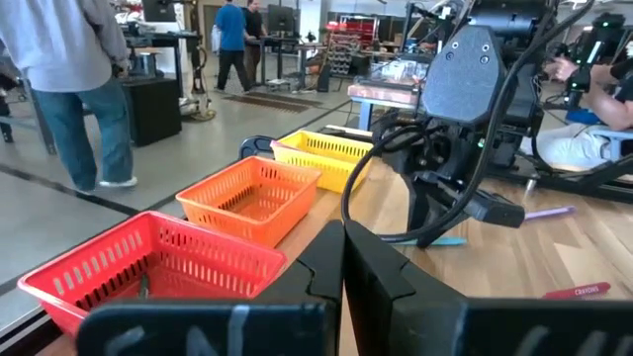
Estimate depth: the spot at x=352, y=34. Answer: approximately 4686 mm
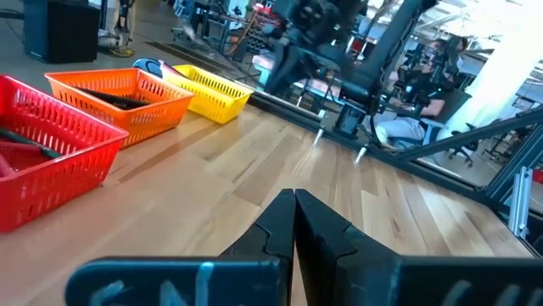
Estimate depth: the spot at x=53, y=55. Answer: approximately 2687 mm
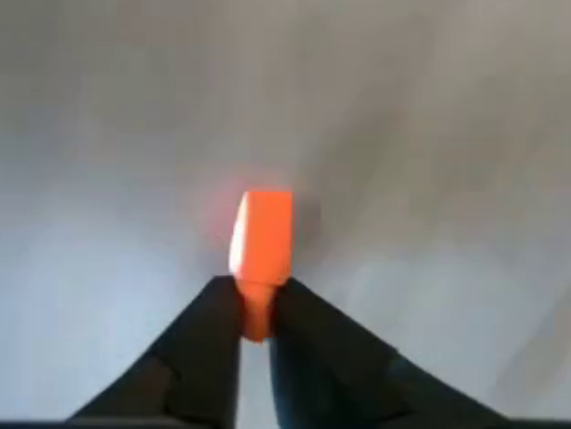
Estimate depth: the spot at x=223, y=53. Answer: approximately 91 mm
